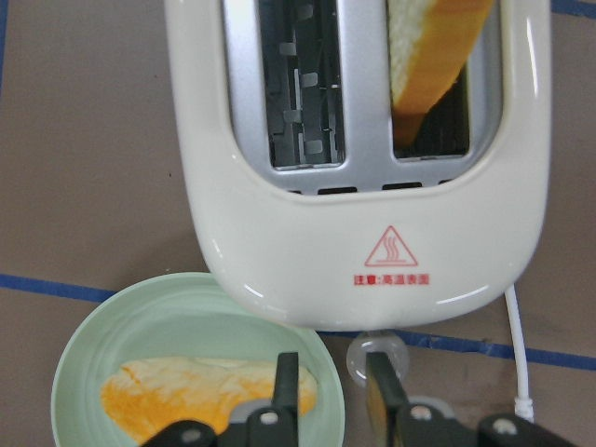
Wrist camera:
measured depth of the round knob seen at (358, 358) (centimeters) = 16.6
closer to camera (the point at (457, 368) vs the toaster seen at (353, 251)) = toaster seen at (353, 251)
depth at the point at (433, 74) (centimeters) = 12.3
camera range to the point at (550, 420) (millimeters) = 315
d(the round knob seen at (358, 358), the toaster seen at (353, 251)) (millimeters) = 47
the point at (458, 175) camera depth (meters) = 0.147
